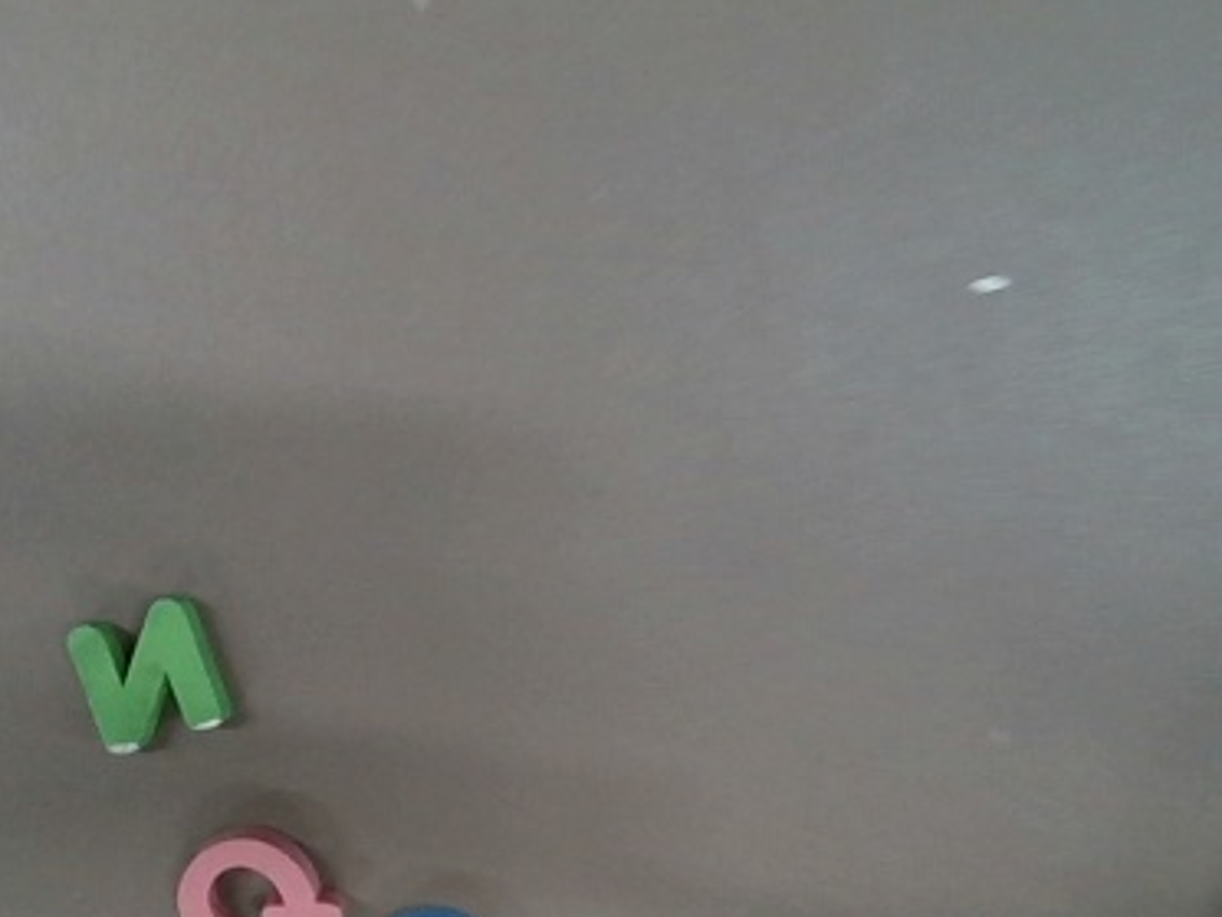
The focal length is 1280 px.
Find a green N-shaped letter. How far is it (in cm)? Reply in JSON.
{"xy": [126, 681], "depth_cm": 29.4}
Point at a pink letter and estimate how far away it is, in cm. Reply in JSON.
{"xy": [303, 912], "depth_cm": 29.8}
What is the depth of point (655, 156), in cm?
27.0
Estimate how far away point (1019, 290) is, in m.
0.27
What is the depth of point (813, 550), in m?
0.28
